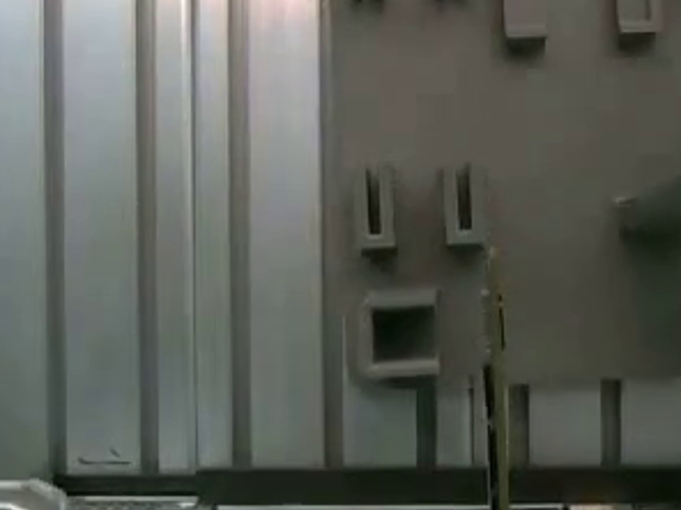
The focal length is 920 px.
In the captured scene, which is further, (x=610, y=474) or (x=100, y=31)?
(x=100, y=31)

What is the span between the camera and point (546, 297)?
1.238ft

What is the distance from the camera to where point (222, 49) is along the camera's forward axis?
403 mm

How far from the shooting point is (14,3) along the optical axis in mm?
412

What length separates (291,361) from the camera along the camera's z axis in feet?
1.290

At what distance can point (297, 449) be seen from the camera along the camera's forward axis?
1.283 ft

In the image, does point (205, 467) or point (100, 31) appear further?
point (100, 31)

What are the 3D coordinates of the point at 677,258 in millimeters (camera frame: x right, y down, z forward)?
(142, 1, 372)

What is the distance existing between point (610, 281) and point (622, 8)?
11.4 cm

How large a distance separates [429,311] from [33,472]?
0.183 meters

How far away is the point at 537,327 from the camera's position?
378mm

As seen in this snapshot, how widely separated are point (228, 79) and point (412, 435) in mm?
172

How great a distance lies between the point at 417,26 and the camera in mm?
388

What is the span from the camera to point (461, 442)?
1.260ft

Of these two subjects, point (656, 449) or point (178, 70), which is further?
point (178, 70)

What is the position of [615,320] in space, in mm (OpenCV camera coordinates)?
(116, 28, 374)

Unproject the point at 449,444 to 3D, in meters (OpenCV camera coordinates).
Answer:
(0.047, 0.081, 0.385)

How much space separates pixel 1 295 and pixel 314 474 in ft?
0.508

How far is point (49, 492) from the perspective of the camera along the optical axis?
0.264 metres

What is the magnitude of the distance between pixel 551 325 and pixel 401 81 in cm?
12.1

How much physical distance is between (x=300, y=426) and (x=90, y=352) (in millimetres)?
95
